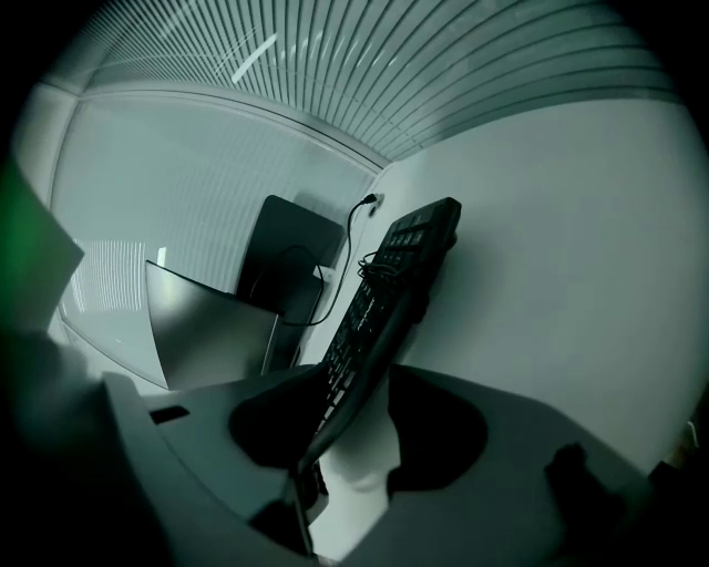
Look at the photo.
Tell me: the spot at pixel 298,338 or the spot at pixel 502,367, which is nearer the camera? spot at pixel 502,367
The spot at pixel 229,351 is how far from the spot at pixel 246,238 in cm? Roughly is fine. 33
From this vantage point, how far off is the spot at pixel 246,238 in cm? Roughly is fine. 46
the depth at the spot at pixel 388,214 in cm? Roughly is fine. 31
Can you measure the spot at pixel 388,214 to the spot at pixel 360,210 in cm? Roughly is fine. 18
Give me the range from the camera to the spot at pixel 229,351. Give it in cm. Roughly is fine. 35
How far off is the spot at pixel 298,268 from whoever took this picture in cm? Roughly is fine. 47
